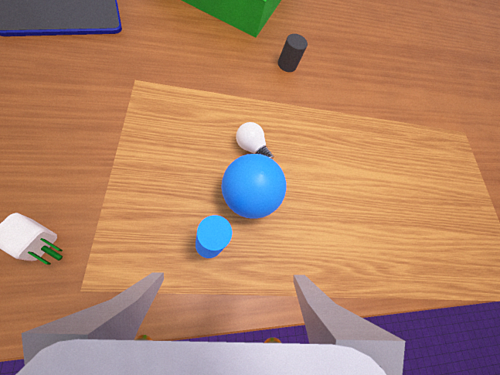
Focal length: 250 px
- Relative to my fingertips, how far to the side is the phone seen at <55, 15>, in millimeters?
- 243 millimeters left.
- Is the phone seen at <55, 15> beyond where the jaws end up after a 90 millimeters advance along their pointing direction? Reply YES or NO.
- YES.
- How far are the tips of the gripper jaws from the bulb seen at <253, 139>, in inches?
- The bulb seen at <253, 139> is 7.1 inches away.
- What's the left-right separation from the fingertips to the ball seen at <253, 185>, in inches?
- Roughly 0.6 inches right.
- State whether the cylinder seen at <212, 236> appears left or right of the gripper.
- Hmm, left.
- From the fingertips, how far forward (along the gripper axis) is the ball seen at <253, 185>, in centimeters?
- About 9.6 centimeters.
